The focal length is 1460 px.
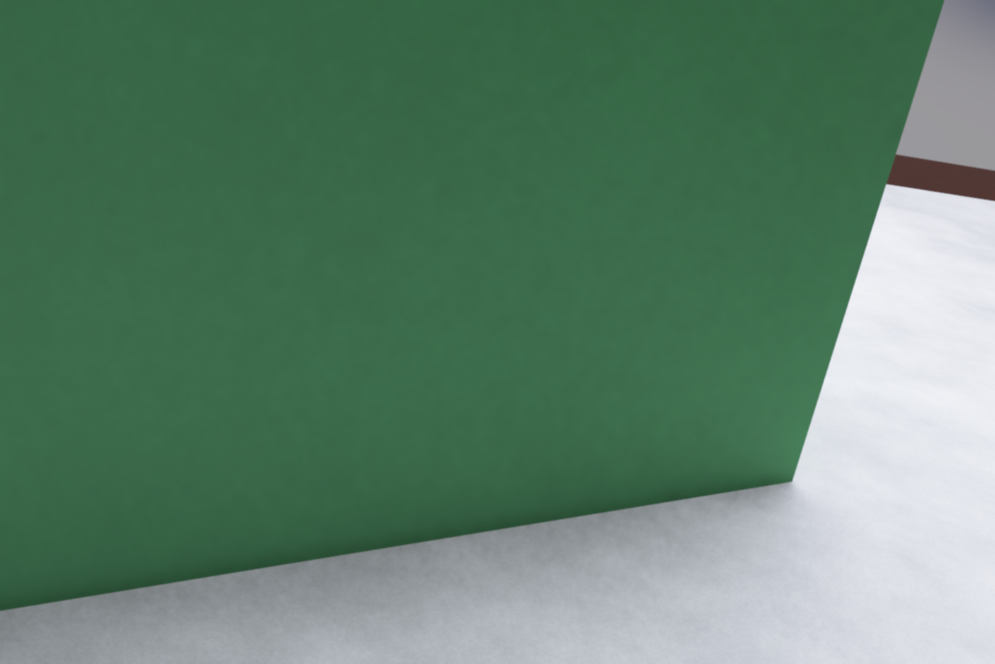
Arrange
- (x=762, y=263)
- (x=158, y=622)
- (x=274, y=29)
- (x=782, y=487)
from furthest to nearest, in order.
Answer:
(x=782, y=487)
(x=762, y=263)
(x=158, y=622)
(x=274, y=29)

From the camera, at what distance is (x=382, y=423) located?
370mm

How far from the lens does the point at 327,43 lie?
1.037ft

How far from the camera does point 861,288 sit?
2.422 ft

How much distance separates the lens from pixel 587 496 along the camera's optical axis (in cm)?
42.9

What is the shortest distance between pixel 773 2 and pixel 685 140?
0.04 meters

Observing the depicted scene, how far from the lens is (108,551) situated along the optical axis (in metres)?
0.34

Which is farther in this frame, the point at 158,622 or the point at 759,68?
the point at 759,68

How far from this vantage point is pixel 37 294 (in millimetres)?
299

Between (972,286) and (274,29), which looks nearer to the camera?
(274,29)

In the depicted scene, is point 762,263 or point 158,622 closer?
point 158,622

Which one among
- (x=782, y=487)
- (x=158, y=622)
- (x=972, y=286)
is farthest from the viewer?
(x=972, y=286)

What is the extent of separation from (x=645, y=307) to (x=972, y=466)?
0.631ft

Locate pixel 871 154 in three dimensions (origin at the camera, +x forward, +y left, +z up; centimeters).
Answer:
(44.3, -11.3, 5.4)

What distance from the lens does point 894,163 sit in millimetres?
5350

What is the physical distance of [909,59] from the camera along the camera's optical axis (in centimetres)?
43.6

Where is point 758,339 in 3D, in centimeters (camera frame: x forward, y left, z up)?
(44.7, -8.0, -0.2)

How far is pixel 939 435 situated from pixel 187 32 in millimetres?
368

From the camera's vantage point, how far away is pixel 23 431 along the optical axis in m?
0.31

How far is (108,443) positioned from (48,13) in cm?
9.7

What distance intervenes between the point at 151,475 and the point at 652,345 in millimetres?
152

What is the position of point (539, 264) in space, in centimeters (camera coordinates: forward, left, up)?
(38.0, -1.1, 1.7)

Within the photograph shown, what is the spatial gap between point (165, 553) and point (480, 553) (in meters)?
0.09
